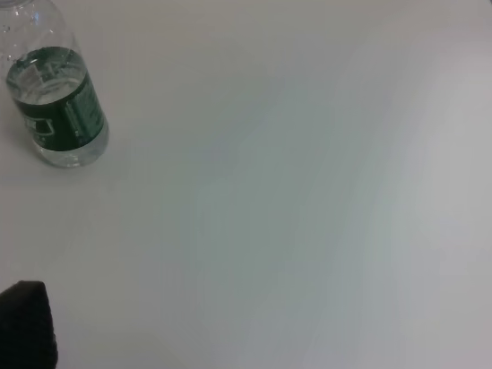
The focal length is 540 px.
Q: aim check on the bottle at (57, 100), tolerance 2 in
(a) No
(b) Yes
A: a
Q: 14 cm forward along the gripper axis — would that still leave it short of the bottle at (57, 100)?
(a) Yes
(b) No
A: a
